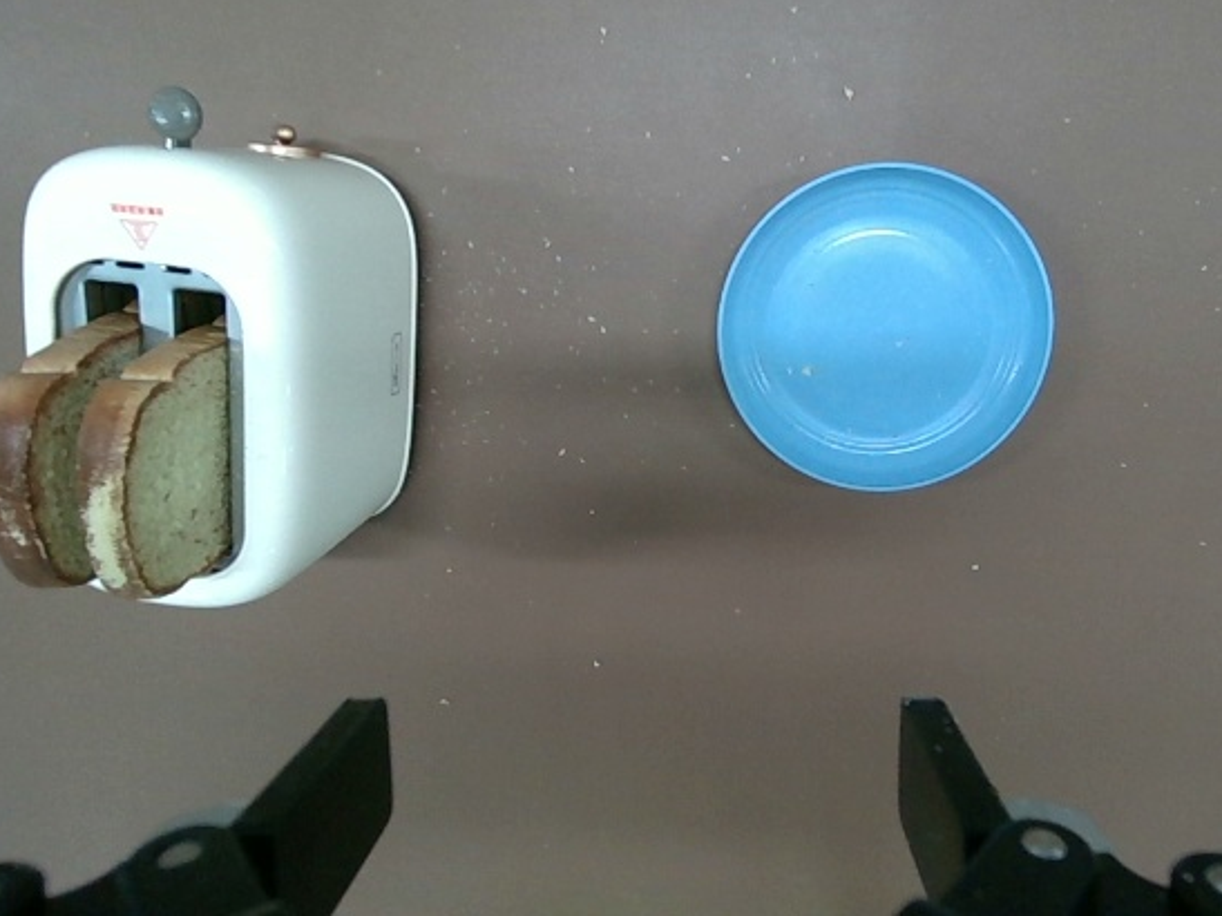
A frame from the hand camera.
Prompt: Given a maximum jaw aperture of 400 mm, is the blue plate @ column 885, row 307 too wide to be grasped between the jaws? Write 1 for yes and 0 for no.
Response: 0

Prompt: For the blue plate @ column 885, row 307, the stationary target, which direction must the slice be moved horizontally in the image?
Response: Right

Prompt: Camera-relative depth: does the slice move closer or farther to get to the blue plate @ column 885, row 307?
Response: Farther

